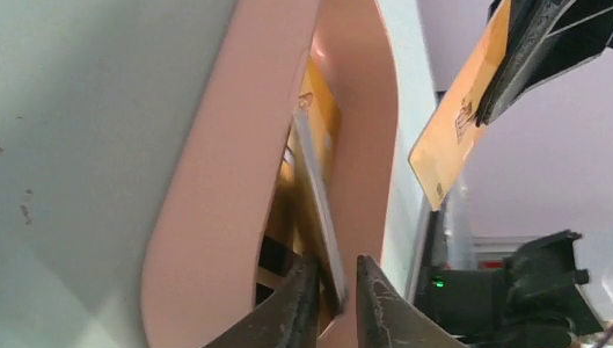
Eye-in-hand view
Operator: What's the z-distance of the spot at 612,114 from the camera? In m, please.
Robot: 0.623 m
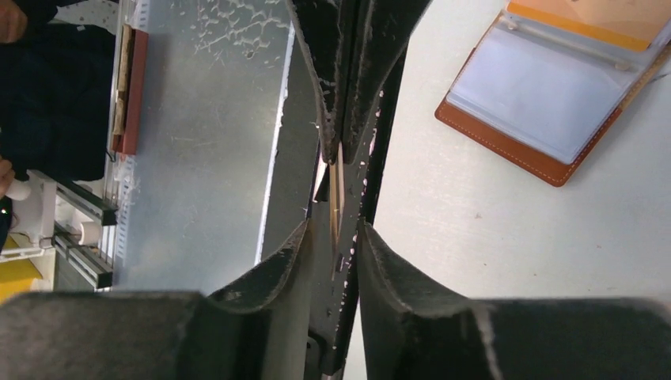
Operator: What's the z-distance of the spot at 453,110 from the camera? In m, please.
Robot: 0.261 m
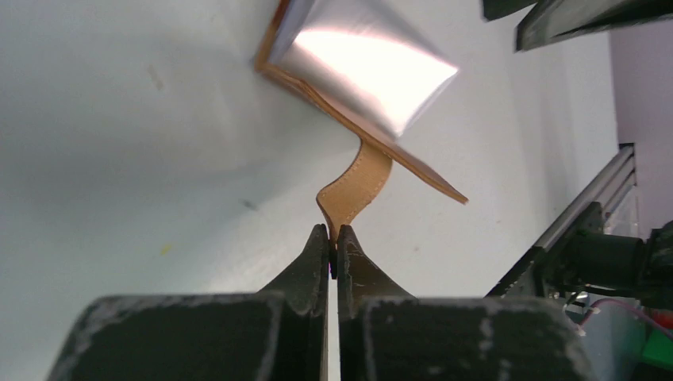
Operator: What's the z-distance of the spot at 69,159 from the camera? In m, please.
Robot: 0.129 m
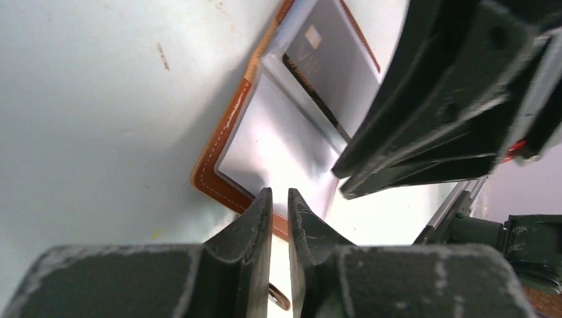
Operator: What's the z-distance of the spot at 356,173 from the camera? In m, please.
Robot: 0.161 m
